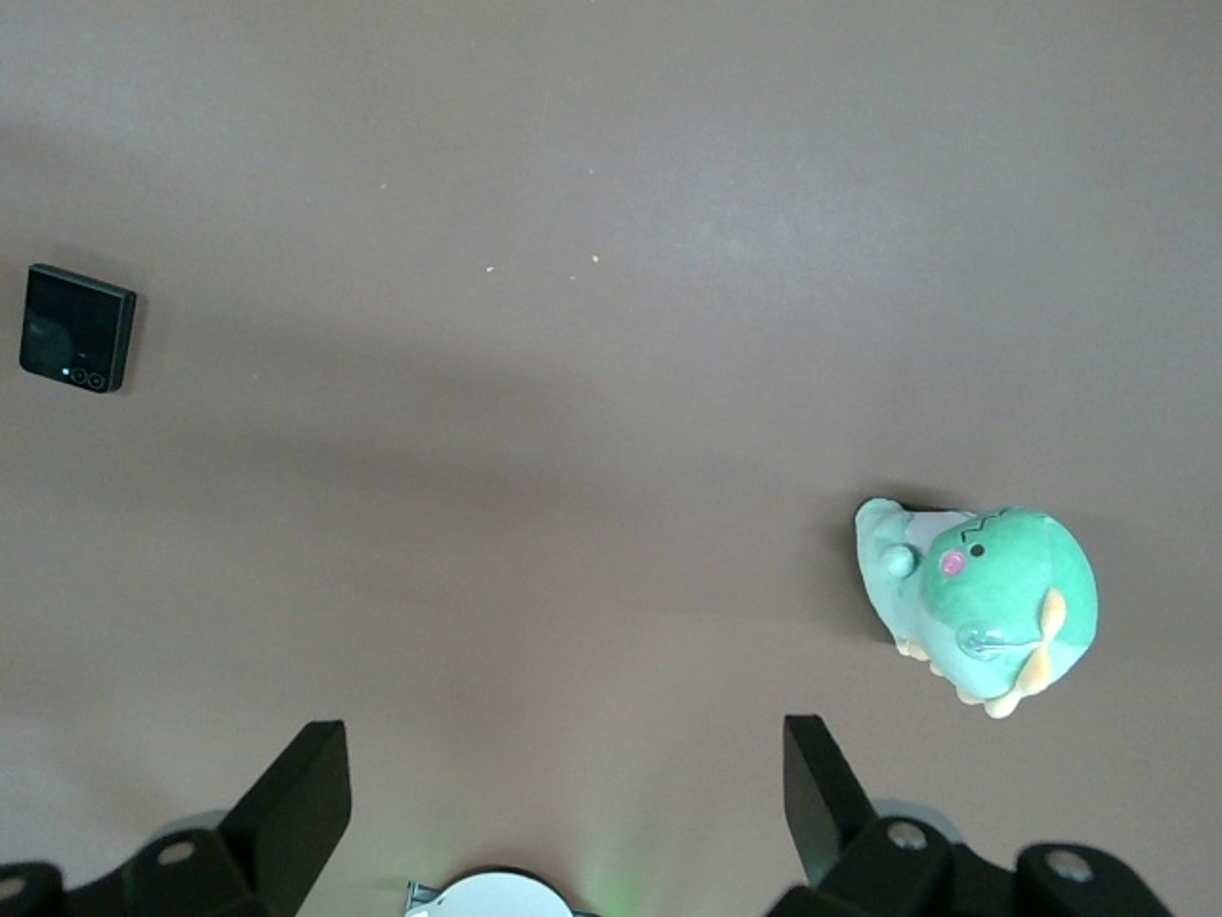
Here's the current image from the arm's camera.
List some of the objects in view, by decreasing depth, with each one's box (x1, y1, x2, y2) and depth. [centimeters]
black square device: [19, 266, 137, 394]; 56.6 cm
green plush toy: [855, 499, 1098, 718]; 44.0 cm

